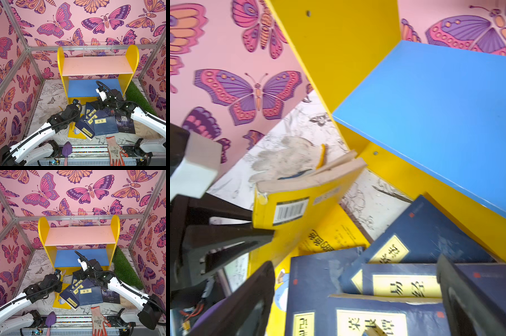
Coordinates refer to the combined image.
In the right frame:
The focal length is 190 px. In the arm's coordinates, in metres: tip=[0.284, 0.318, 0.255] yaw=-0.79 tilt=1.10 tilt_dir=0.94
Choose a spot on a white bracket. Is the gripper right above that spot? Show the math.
White bracket: pixel (194, 172)
Spot straight below the gripper: (403, 295)
Error right in the picture ≈ -0.096 m
Error up in the picture ≈ 0.051 m
Picture right, in the arm's axes = (cos(yaw), sin(yaw)) = (cos(-0.79), sin(-0.79)) = (0.704, -0.710)
Picture up, in the arm's axes = (-sin(yaw), cos(yaw)) = (0.710, 0.704)
Move = error right × picture right + error up × picture up = -0.096 × (0.704, -0.710) + 0.051 × (0.710, 0.704) = (-0.031, 0.104) m
New position = tip + move = (0.284, 0.318) + (-0.031, 0.104) = (0.253, 0.422) m
Length of the move = √((-0.031)² + 0.104²) = 0.109 m
Lined up (within 0.02 m)? 0.109 ≥ 0.02, so no
